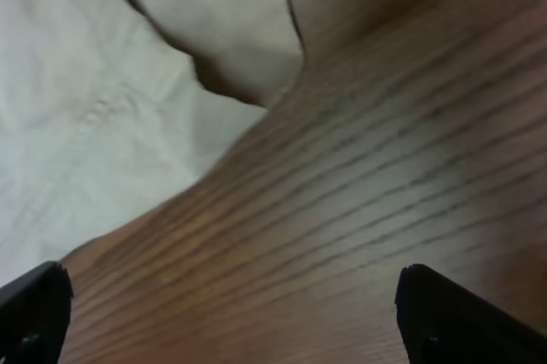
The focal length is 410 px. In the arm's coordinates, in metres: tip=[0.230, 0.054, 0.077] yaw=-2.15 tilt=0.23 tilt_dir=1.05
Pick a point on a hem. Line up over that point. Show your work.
Hem: at (212, 24)
Spot straight below the gripper: (280, 133)
Offset right in the picture ≈ -0.028 m
Offset up in the picture ≈ 0.043 m
Picture right, in the arm's axes = (cos(yaw), sin(yaw)) = (cos(-2.15), sin(-2.15)) = (-0.547, -0.837)
Picture up, in the arm's axes = (-sin(yaw), cos(yaw)) = (0.837, -0.547)
Move = offset right × picture right + offset up × picture up = -0.028 × (-0.547, -0.837) + 0.043 × (0.837, -0.547) = (0.051, 0.000) m
New position = tip + move = (0.230, 0.054) + (0.051, 0.000) = (0.281, 0.054) m
Distance to move = √(0.051² + 0.000²) = 0.051 m
Lined up before the move (within 0.02 m)? 0.051 ≥ 0.02, so no
